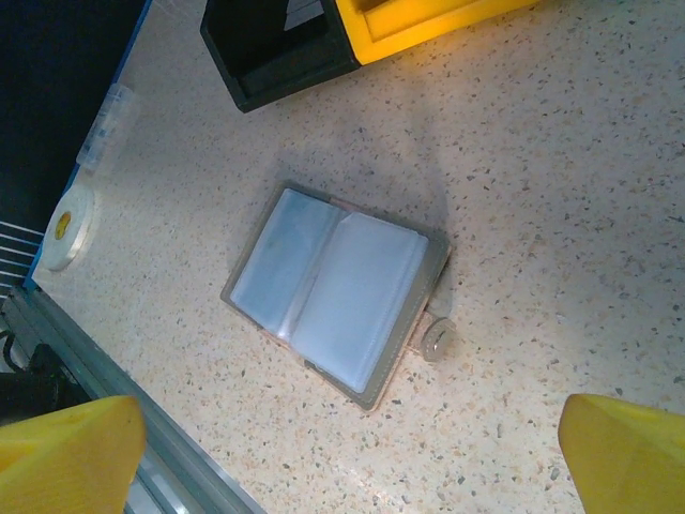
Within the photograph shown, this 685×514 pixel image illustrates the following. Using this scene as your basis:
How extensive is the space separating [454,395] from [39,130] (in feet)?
2.381

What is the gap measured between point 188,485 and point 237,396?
0.076 meters

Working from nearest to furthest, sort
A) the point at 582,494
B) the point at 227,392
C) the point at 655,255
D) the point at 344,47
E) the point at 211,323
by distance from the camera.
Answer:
the point at 582,494 < the point at 655,255 < the point at 344,47 < the point at 227,392 < the point at 211,323

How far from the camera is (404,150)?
27.0cm

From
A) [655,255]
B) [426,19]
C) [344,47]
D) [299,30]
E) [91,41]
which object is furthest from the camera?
[91,41]

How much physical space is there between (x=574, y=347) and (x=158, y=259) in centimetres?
36.8

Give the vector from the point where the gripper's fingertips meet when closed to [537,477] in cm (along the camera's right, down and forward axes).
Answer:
(8.1, 5.8, 8.4)

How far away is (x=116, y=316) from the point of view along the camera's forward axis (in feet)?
1.417

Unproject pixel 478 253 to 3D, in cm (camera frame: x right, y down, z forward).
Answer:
(7.1, -0.4, 22.1)

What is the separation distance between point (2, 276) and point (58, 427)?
74.2 cm

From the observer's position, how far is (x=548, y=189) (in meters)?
0.209

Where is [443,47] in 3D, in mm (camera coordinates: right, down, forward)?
(66, -141, 275)

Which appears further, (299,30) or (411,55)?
(299,30)

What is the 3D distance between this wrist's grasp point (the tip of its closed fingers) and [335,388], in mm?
159

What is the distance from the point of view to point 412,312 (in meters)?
0.230

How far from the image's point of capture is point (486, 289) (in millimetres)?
214

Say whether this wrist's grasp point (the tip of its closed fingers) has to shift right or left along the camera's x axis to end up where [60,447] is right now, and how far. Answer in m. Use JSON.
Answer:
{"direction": "left", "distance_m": 0.049}

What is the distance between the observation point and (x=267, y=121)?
0.371 m

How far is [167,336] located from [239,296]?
0.103 meters

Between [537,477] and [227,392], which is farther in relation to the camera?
[227,392]

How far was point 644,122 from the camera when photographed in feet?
0.629

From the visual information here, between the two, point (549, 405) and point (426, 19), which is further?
point (426, 19)

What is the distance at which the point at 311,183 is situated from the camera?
31.3 cm

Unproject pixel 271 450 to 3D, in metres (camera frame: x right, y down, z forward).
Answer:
(-0.046, 0.120, 0.264)

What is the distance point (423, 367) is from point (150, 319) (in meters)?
0.280

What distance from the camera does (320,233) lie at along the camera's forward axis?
0.277 meters

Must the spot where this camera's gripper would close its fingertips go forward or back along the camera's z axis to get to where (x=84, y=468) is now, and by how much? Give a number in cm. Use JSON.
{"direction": "back", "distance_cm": 1.8}
